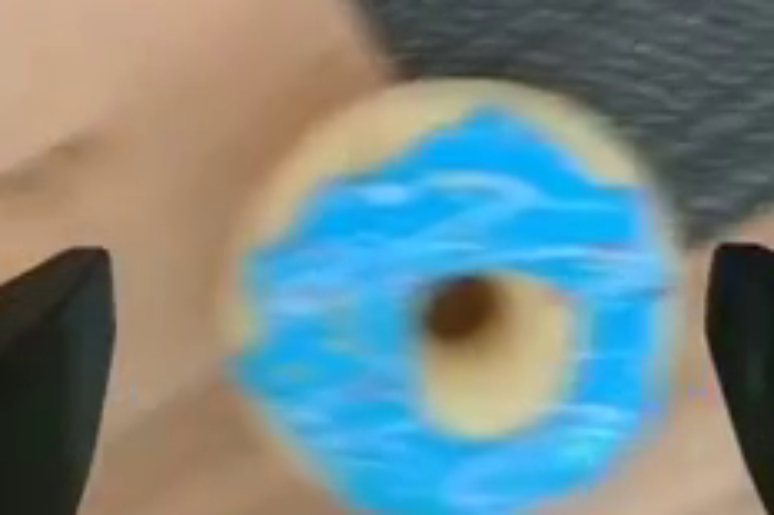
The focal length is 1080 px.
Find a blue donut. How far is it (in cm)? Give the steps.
Position in the image: (483, 204)
Opposite edges: (317, 473), (606, 184)
Span in the image = √((606 − 317)² + (473 − 184)²) = 409 px
True span ≈ 7.6 cm
Depth = focal length × true span / span in the image = 1080 × 7.6 / 409 = 20.1 cm
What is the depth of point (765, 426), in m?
0.094
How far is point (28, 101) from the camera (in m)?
0.207
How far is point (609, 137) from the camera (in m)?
0.214
